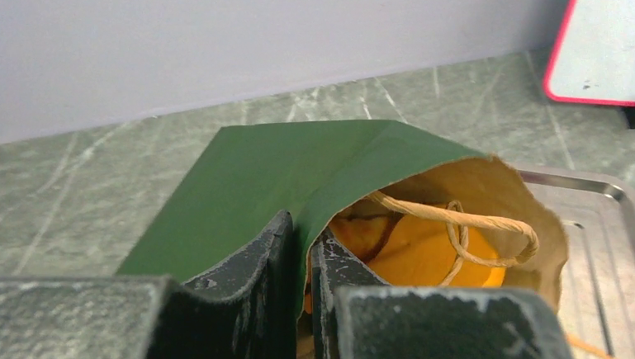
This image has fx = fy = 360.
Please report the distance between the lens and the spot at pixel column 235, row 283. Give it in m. It's about 0.077 metres away.
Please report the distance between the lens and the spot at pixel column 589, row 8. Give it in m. It's about 0.398 metres away.
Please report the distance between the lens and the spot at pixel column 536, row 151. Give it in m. It's about 0.443 metres away.
